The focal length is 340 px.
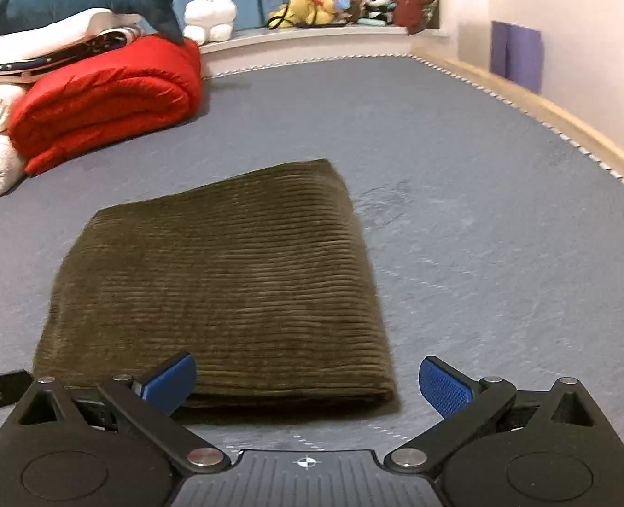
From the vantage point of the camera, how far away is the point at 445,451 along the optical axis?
58 millimetres

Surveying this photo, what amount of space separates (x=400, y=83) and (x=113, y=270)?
917 mm

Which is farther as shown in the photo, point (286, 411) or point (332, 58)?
point (332, 58)

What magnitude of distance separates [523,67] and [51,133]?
1.521m

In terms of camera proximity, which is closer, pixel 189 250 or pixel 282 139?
pixel 189 250

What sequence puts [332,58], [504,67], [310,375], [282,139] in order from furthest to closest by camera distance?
1. [332,58]
2. [504,67]
3. [282,139]
4. [310,375]

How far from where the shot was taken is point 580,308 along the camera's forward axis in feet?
0.913

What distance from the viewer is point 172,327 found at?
24.4 cm

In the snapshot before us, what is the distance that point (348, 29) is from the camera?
1.182 meters

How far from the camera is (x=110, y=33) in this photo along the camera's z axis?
2.372ft

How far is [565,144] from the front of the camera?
575 millimetres

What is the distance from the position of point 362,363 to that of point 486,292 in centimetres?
17.0

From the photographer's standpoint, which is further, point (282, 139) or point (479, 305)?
point (282, 139)

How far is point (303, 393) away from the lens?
20.8cm

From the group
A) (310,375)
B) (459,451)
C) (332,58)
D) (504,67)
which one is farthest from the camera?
(332,58)

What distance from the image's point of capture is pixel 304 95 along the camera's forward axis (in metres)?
0.873

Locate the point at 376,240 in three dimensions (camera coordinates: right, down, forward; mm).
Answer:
(73, -15, 386)

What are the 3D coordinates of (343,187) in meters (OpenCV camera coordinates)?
(0.033, -0.070, 0.362)

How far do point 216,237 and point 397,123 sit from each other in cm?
50.1

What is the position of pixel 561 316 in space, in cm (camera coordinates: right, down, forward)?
(25.0, 5.8, 27.6)

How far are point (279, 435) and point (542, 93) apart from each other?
4.499ft

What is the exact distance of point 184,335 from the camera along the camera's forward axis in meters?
0.239

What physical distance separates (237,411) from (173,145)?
0.642 metres
